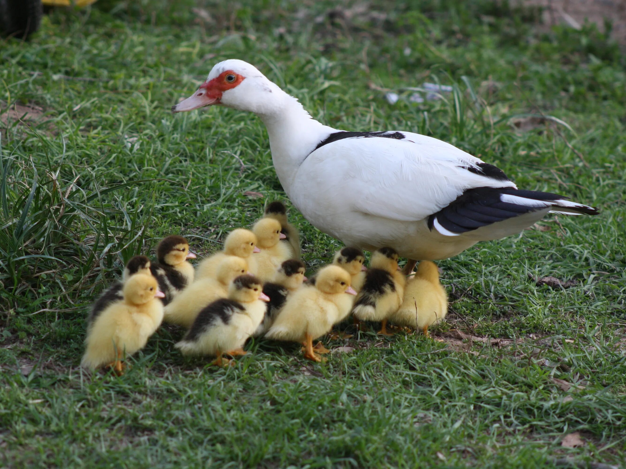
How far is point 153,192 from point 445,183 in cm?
212

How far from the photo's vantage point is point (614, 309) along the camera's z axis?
27.1 feet

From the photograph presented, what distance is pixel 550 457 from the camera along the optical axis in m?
5.56

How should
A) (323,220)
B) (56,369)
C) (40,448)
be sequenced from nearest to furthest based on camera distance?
1. (40,448)
2. (56,369)
3. (323,220)

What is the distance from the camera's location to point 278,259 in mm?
7759

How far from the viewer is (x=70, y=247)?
25.1 feet

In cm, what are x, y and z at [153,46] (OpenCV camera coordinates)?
(-155, -183, 1342)

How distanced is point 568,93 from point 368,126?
4.00m

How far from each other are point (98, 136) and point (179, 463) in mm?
5198

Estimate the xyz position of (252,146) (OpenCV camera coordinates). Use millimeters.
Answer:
(-476, -697, 10892)

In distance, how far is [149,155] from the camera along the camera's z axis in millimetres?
9707

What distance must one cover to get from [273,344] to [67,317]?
105 cm

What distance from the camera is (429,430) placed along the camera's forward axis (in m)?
5.69

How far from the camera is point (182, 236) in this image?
777 cm

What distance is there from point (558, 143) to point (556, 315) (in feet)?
13.9

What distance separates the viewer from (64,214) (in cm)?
742

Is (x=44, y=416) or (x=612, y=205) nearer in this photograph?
(x=44, y=416)

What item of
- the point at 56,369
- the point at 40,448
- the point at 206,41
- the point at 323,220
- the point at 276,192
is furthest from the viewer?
the point at 206,41

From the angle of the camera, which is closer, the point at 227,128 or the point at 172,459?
the point at 172,459

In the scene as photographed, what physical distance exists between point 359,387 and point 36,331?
1642mm

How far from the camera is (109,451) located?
16.9 ft

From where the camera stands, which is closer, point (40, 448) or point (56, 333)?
point (40, 448)

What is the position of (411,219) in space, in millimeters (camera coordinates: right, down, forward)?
(509, -78, 7127)
